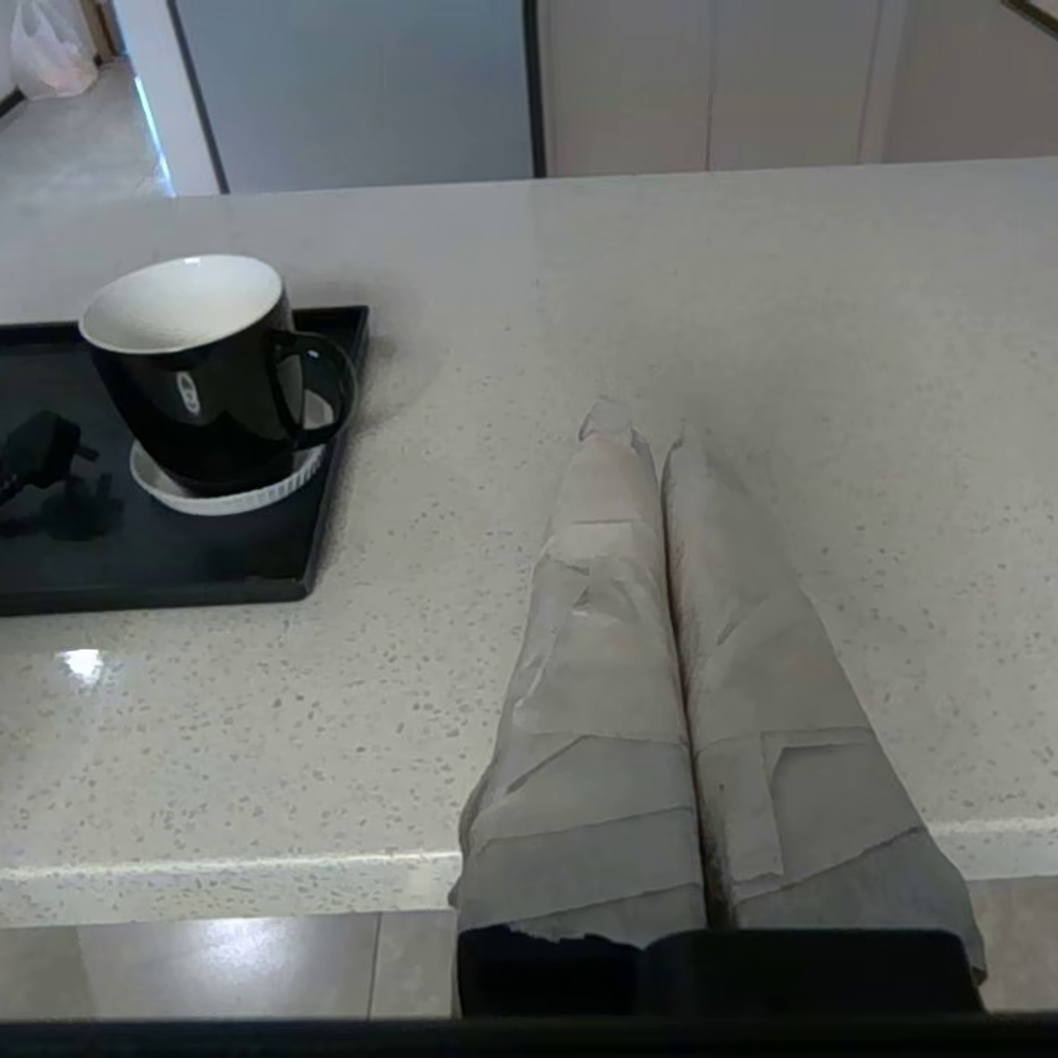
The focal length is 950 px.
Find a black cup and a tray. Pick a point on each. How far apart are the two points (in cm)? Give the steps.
Black cup: at (202, 369), depth ≈ 40.2 cm
Tray: at (169, 560), depth ≈ 42.2 cm
Difference in the image plane ≈ 8.5 cm
Depth difference = 42.2 - 40.2 = 2.0 cm
Total distance = √(difference in the image plane² + depth difference²) = √(8.5² + 2.0²) = 8.7 cm
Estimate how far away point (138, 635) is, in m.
0.39
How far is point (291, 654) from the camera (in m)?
0.38
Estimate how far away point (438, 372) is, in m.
0.52
